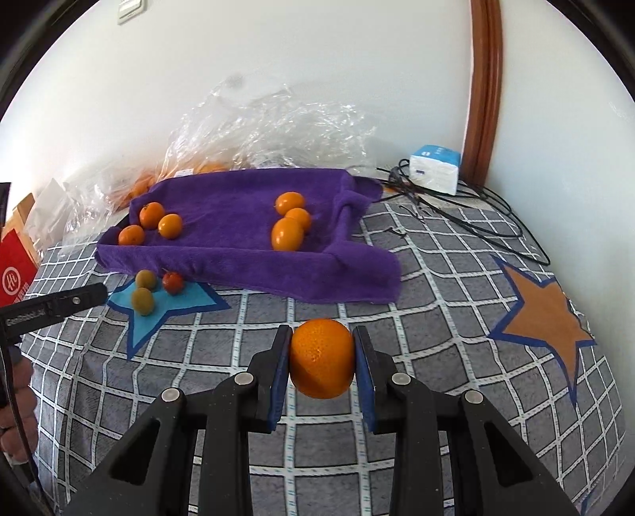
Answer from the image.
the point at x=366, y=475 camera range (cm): 10.3
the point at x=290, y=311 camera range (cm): 20.1
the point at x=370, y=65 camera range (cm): 36.2
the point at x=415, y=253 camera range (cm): 23.6
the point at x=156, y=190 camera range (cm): 34.1
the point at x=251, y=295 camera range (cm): 21.6
